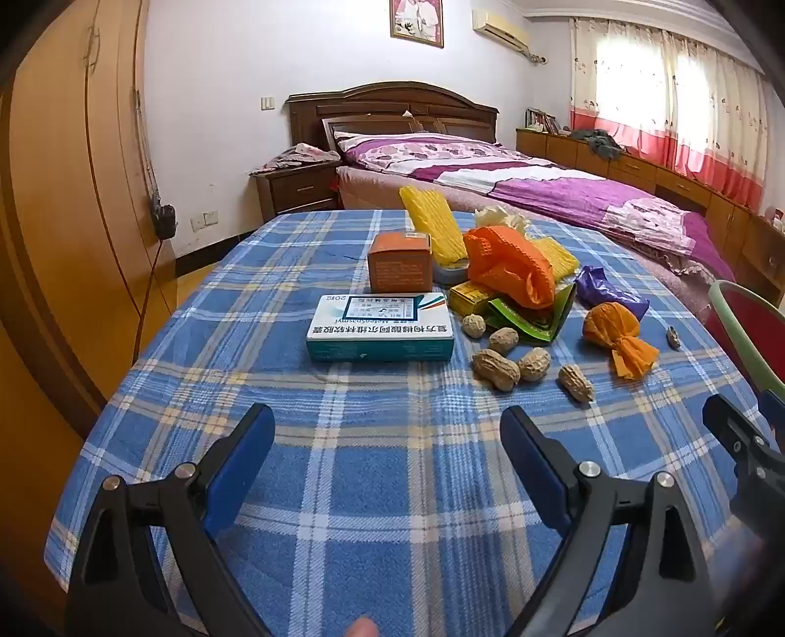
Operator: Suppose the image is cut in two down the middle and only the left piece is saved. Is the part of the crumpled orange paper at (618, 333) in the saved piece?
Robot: no
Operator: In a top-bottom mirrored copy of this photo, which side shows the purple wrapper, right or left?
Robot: right
